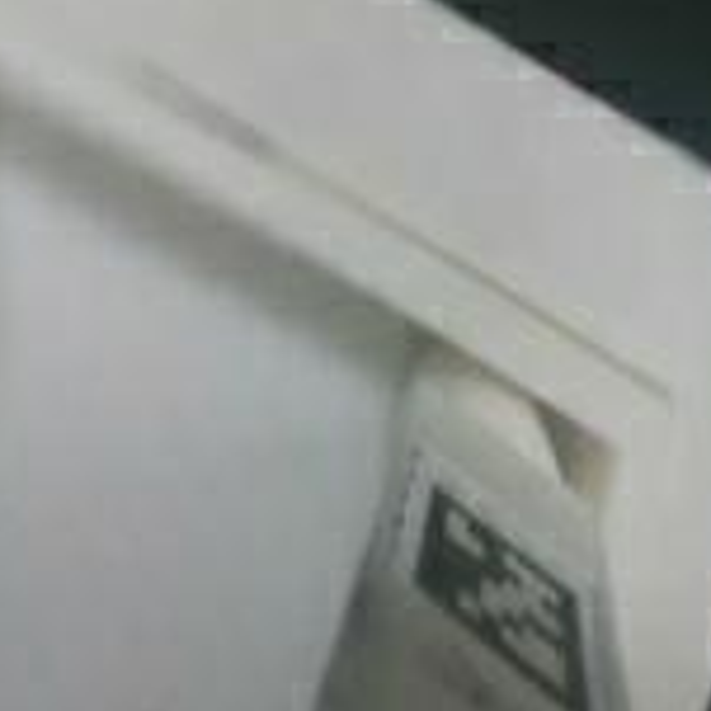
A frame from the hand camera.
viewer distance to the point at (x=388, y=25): 11.5cm
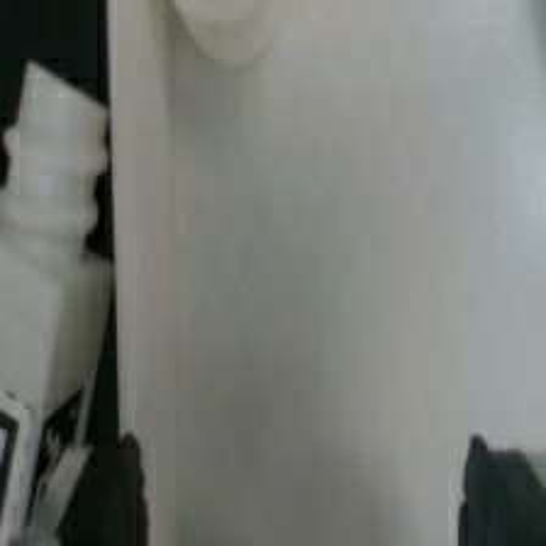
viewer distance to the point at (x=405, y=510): 11.9cm
